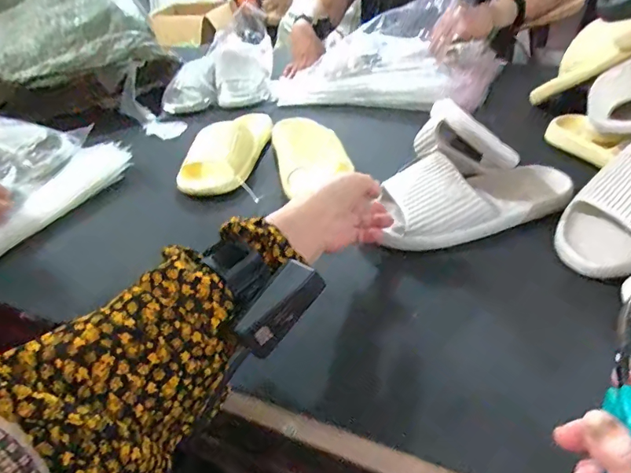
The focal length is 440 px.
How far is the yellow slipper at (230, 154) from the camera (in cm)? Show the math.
Opposite edges: (246, 114), (199, 196)
Real size parallel to the image plane: about 14.8 cm
Size in the image = sqrt((246 - 199)^2 + (196 - 114)^2) = 95 px
Depth = focal length * real size / size in the image = 440 * 14.8 / 95 = 68.5 cm
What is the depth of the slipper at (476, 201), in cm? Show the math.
Opposite edges: (381, 195), (572, 195)
Real size parallel to the image plane: about 22.6 cm
Size in the image = 572 - 381 = 191 px
Depth = focal length * real size / size in the image = 440 * 22.6 / 191 = 52.1 cm
